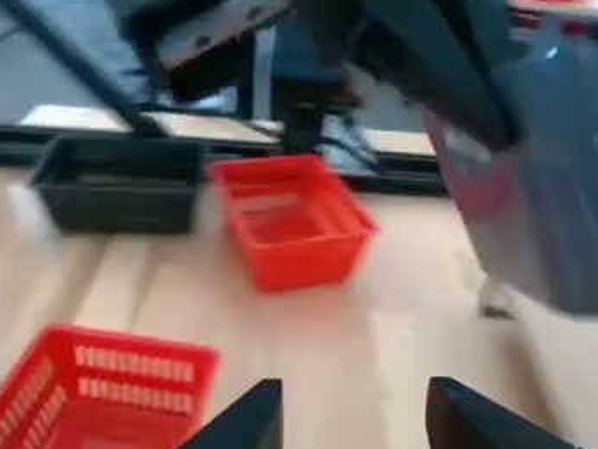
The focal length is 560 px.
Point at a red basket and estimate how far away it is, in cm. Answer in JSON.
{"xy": [299, 223], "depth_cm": 56.2}
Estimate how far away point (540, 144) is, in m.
0.159
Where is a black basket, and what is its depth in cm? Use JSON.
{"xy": [137, 168], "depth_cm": 58.4}
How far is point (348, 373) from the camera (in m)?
0.409
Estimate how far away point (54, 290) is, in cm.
45.6
